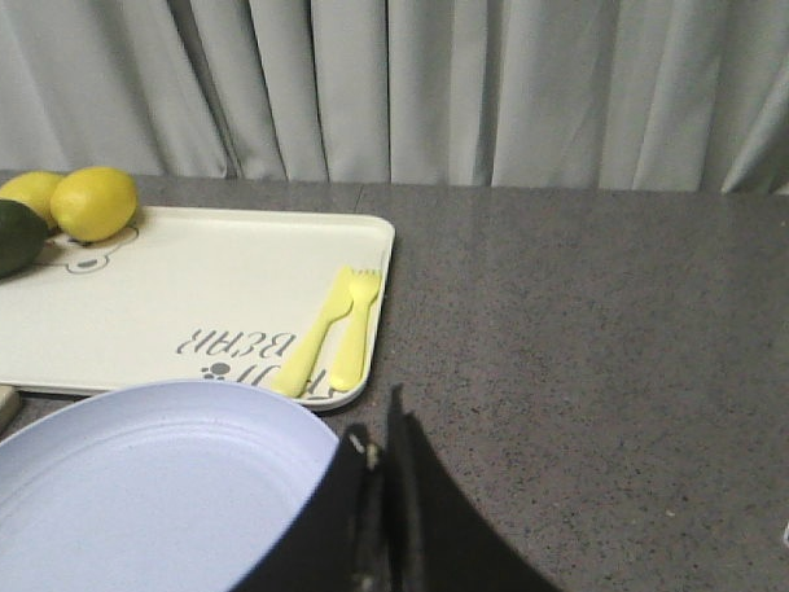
Turning the image 90 degrees clockwise, in which half would the white tray at (197, 292) land, top or bottom? -> top
Would tapping the plate at (125, 508) from the right move it closer to the middle of the image? -> no
